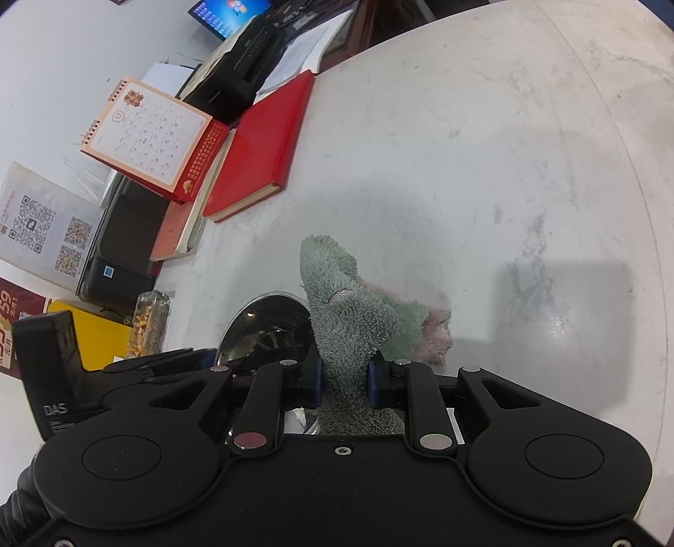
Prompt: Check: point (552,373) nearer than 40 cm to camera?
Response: yes

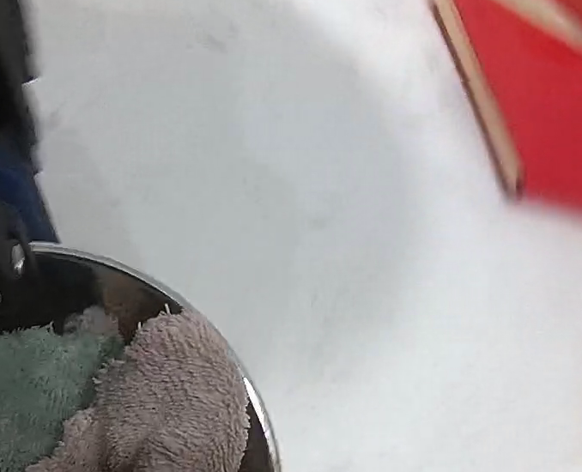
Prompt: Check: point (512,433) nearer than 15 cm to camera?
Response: no

